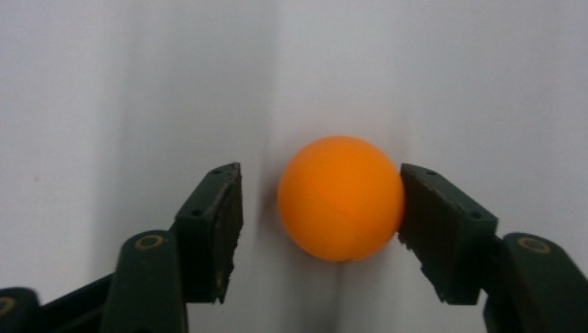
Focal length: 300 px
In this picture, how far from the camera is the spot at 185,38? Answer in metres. Approximately 0.129 m.
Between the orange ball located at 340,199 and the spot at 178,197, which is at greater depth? The spot at 178,197 is farther.
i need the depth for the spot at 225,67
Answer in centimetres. The spot at 225,67 sits about 12.7 cm away.
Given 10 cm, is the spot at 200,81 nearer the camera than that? no
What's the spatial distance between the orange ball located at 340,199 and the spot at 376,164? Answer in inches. 0.6 in or so.
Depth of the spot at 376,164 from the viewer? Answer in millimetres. It's roughly 90 mm from the lens.
